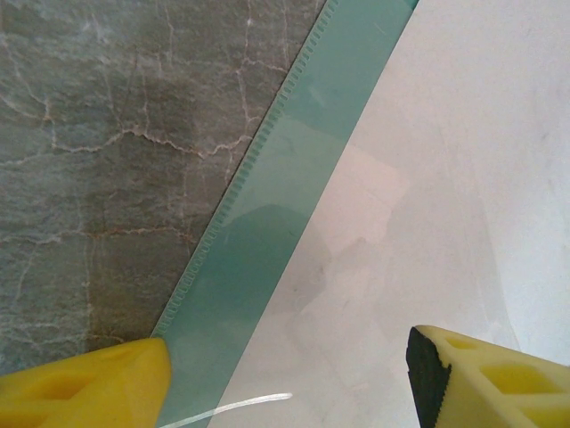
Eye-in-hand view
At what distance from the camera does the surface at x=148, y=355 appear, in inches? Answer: 3.3 in
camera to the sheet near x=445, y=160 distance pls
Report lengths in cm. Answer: 11.7 cm
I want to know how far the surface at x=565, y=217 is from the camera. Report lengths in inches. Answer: 5.9 in
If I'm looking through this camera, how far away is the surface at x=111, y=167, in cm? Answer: 8.0 cm
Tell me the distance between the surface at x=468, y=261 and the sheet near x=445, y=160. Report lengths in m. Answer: 0.042 m
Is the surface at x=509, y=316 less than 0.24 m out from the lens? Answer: yes
